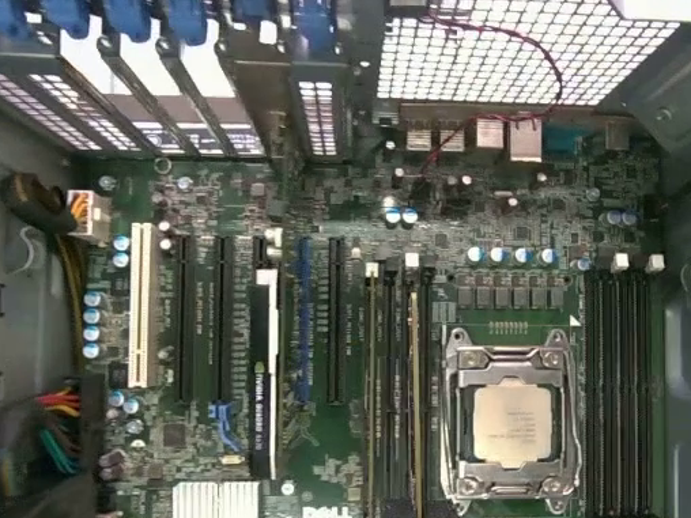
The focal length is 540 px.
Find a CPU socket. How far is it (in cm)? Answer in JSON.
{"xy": [509, 419], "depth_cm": 29.2}
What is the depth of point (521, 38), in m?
0.202
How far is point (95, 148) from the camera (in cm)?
27.8
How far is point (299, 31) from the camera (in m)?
0.183
